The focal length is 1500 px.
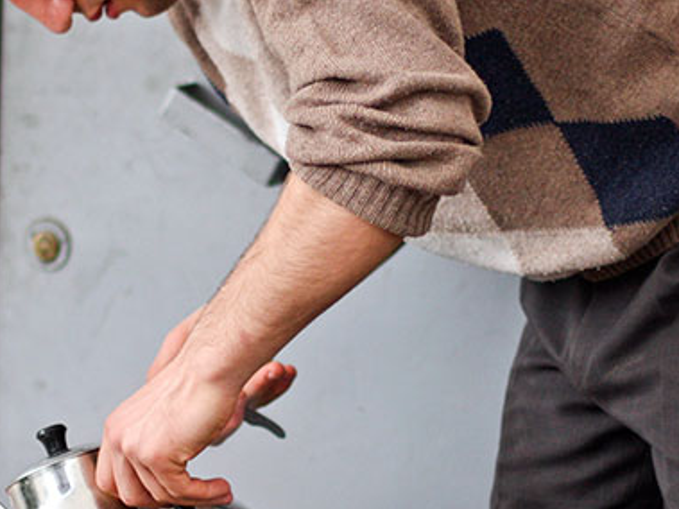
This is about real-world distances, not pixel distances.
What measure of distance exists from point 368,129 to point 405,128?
3 centimetres

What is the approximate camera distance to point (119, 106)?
247 cm

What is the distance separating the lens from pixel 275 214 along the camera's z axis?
144 cm

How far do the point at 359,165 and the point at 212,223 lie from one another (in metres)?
1.14

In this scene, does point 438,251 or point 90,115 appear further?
point 90,115

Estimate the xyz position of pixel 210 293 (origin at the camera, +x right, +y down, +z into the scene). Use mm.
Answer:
(-214, 64, 2475)

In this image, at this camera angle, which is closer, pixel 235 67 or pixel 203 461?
pixel 235 67

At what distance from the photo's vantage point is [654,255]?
1.71 m

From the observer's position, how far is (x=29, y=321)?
2514mm

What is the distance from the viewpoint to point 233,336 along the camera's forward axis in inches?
55.9

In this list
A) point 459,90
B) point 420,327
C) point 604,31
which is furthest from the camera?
point 420,327

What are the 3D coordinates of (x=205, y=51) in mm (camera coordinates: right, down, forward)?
(-180, -272, 2001)

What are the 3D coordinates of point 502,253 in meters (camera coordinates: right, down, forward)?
(0.19, 0.00, 1.79)

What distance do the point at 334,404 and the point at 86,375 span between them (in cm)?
42

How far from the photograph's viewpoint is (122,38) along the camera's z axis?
8.08ft

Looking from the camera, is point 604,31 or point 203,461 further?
point 203,461

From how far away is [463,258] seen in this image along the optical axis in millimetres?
1861

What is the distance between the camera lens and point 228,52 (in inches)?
75.4

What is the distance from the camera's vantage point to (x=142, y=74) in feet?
8.09

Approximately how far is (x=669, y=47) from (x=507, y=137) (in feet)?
0.64

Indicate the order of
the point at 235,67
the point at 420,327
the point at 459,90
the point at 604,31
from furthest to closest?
the point at 420,327 > the point at 235,67 > the point at 604,31 > the point at 459,90

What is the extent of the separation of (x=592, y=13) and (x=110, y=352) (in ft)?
3.81

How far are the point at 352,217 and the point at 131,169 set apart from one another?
3.83 ft
